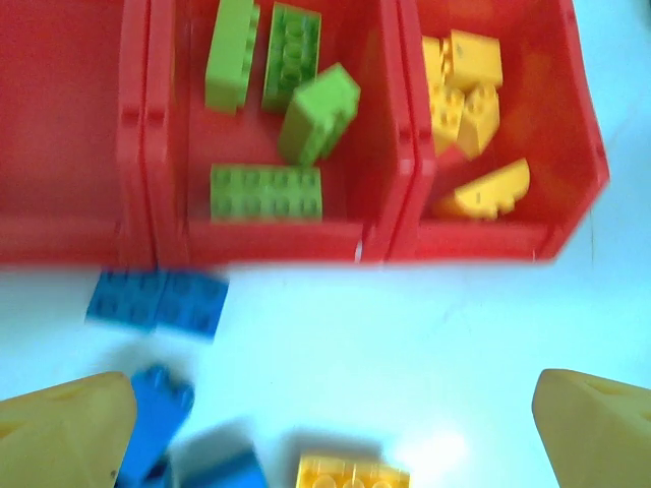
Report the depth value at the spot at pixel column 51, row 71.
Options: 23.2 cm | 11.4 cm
23.2 cm
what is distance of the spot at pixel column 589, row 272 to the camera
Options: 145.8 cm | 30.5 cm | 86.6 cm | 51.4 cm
30.5 cm
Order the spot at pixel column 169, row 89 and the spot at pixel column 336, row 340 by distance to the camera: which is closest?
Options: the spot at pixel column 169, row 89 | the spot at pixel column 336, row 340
the spot at pixel column 169, row 89
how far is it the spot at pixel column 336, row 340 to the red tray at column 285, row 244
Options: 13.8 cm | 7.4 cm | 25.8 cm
7.4 cm
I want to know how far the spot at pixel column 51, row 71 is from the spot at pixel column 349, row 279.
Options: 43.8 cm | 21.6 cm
21.6 cm
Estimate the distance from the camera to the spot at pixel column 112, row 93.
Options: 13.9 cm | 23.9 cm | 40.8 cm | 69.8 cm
23.9 cm
